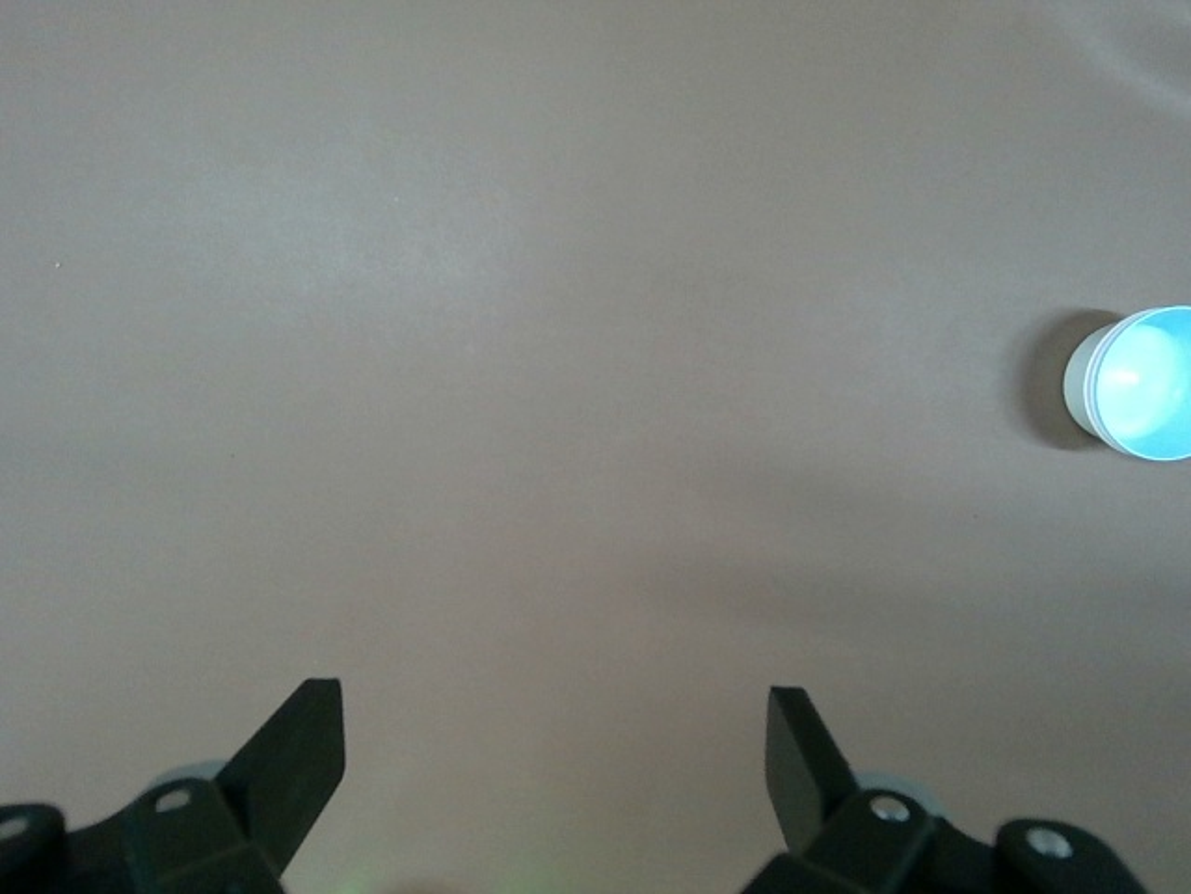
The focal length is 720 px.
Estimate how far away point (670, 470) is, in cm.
62.3
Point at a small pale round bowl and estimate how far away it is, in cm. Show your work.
Pixel: (1126, 382)
Edge pixels: (1127, 317), (1127, 453)
Size in the image = 453 - 317 = 136 px
Physical size ≈ 11.1 cm
Depth = focal length * physical size / size in the image = 720 * 11.1 / 136 = 58.8 cm
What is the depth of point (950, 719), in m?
0.656
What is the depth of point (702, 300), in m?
0.604
